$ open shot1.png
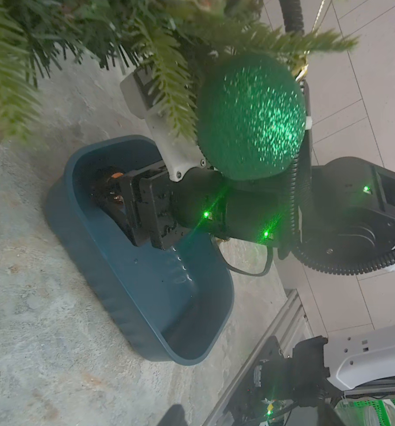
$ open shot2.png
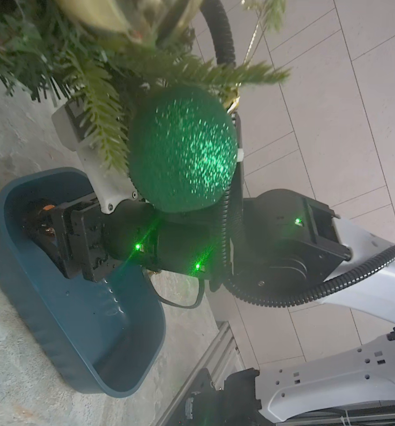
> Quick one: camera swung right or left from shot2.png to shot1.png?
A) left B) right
A)
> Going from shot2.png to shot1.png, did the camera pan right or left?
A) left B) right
A)
